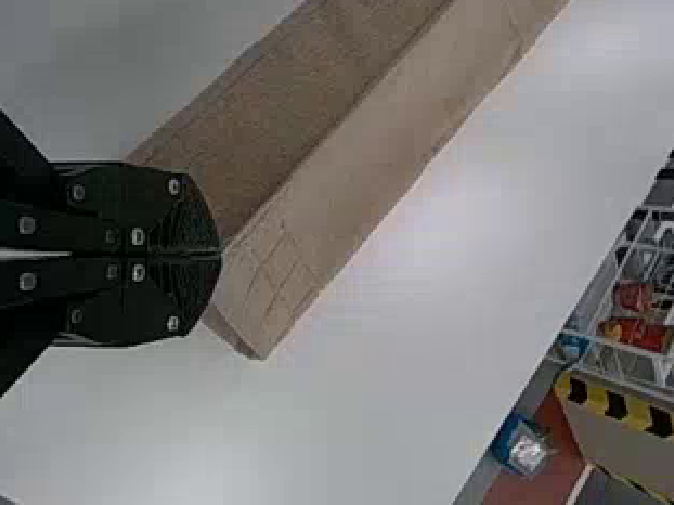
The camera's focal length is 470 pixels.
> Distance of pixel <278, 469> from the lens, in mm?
About 390 mm.
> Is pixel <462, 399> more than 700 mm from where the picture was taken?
nope
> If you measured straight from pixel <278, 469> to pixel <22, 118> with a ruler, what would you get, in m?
Around 0.304 m.
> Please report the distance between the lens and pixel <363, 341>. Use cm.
It's about 42.7 cm away.
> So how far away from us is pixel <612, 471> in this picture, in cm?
I'd say 247.6 cm.
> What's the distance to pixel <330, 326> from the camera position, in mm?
About 402 mm.
